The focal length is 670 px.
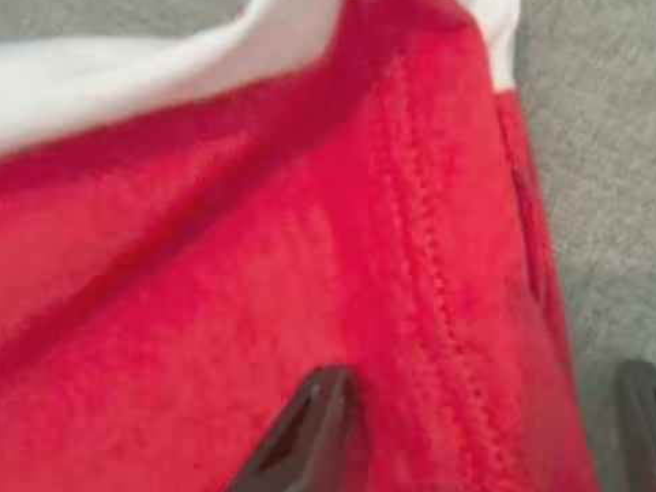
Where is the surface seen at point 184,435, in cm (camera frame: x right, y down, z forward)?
(-2.2, 2.9, 10.6)

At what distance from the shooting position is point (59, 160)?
0.400 feet

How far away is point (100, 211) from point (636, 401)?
0.287ft

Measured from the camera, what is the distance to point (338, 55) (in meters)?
0.113

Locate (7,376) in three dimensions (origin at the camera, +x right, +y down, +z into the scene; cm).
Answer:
(-5.0, 2.1, 11.6)

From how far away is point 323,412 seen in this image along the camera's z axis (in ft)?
0.295

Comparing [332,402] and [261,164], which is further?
[261,164]

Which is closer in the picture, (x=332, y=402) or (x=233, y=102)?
(x=332, y=402)

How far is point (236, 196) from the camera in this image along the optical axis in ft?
0.371

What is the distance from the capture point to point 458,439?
9.1 cm

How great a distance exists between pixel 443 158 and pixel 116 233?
0.176 feet

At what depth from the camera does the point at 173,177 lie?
115 mm

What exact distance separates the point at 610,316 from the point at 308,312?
0.149 ft

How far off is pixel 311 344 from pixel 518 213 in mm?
37

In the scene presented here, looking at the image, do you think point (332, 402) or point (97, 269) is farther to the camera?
point (97, 269)

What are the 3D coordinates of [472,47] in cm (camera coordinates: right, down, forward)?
(2.3, -3.1, 10.6)

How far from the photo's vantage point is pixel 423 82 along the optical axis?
10.6 centimetres

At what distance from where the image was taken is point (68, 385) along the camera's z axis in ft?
0.373

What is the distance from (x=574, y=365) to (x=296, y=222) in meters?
0.048

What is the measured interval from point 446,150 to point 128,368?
2.37 inches

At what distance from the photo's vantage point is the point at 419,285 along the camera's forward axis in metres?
0.099
